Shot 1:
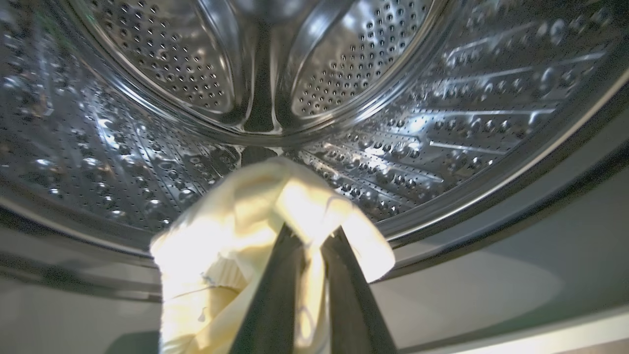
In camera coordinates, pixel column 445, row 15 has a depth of 304mm.
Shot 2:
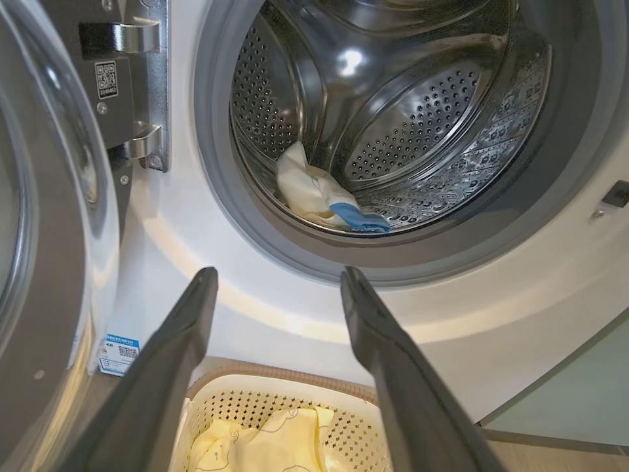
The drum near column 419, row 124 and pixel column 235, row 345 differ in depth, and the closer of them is pixel column 235, row 345.
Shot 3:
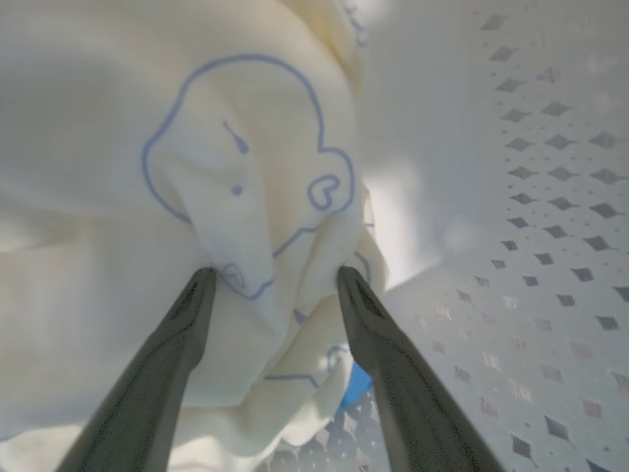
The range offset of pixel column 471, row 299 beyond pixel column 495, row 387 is 22mm.
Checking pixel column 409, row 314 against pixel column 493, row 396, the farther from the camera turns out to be pixel column 409, row 314.
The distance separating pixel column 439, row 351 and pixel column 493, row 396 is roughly 25mm.
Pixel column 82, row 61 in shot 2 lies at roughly 153mm from the camera.
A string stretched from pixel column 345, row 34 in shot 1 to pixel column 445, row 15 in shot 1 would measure 131mm.
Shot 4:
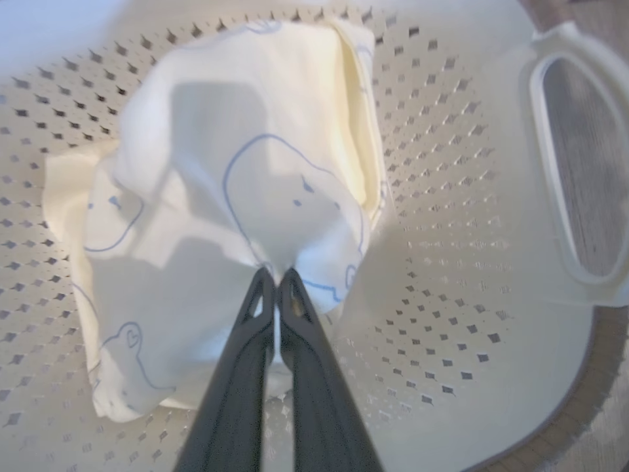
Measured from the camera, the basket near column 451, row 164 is 186mm away.
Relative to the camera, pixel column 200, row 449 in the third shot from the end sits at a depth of 425mm.
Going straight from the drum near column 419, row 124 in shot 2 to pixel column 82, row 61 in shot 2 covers 557mm.
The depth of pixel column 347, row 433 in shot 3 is 135mm.
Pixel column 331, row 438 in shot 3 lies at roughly 136mm from the camera.
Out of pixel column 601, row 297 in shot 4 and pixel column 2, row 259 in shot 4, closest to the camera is pixel column 601, row 297 in shot 4.
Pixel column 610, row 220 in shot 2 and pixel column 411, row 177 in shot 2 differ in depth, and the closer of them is pixel column 610, row 220 in shot 2.
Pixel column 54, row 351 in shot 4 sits 185mm from the camera.
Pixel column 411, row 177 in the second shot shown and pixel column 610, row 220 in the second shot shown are 357mm apart.
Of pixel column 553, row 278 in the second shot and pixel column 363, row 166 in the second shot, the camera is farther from pixel column 363, row 166 in the second shot.
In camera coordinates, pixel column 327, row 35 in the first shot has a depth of 337mm.
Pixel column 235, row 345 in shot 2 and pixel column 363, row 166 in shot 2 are 412mm apart.
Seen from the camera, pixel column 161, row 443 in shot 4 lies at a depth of 165mm.
